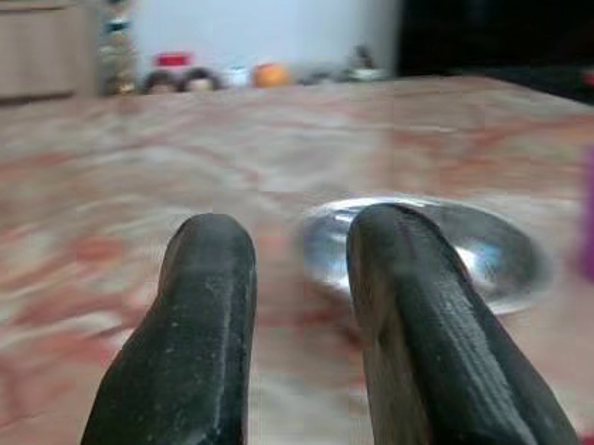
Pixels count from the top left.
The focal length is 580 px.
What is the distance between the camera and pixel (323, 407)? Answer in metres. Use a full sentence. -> In this image, the depth of pixel (323, 407) is roughly 0.267m.
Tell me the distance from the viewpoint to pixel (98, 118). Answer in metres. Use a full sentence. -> Along the camera's viewing axis, pixel (98, 118) is 0.836m out.
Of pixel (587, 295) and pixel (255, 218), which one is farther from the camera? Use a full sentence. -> Between pixel (255, 218) and pixel (587, 295), the object deeper in the scene is pixel (255, 218).
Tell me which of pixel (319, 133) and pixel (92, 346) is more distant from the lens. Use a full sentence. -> Comparing how far pixel (319, 133) and pixel (92, 346) are from the camera, the farther is pixel (319, 133).
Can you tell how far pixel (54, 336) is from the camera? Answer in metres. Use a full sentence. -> In camera coordinates, pixel (54, 336) has a depth of 0.319m.
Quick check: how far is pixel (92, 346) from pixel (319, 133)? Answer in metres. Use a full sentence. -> The estimated distance from pixel (319, 133) to pixel (92, 346) is 0.506m.
